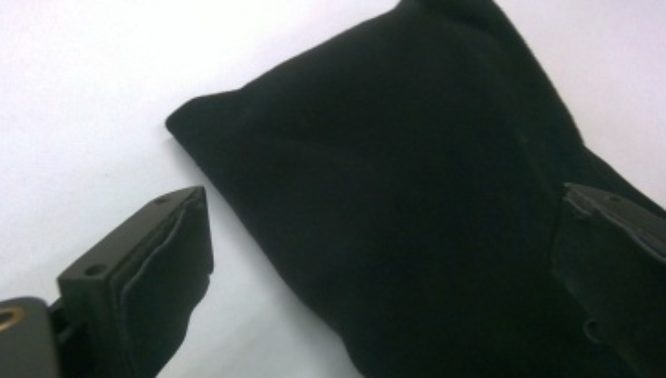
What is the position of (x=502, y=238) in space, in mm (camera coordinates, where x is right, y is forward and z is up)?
(75, 173, -22)

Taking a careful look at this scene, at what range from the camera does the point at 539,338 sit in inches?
5.79

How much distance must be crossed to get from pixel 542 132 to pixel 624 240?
15.6cm

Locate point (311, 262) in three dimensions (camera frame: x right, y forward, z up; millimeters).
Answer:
(-9, 156, -28)

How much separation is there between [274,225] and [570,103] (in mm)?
214

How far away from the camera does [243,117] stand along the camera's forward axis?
7.46 inches

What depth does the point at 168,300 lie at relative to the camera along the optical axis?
80 millimetres

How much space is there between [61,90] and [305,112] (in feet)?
0.405

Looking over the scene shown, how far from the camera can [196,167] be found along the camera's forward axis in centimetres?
18.3

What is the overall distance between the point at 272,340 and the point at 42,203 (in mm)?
109

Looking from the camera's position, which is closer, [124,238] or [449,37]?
[124,238]

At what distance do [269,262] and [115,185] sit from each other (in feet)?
0.247

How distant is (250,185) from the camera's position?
0.174 m

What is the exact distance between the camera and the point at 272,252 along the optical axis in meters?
0.161

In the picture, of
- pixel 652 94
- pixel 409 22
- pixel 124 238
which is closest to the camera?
pixel 124 238

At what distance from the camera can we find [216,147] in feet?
0.594

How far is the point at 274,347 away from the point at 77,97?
15.7cm

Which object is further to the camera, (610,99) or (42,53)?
(610,99)

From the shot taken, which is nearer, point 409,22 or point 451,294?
point 451,294

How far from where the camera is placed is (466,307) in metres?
0.153

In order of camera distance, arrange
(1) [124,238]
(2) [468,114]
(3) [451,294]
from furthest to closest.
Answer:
(2) [468,114] → (3) [451,294] → (1) [124,238]

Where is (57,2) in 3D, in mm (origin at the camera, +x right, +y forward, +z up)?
(-167, 238, 113)

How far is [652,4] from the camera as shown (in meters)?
0.368
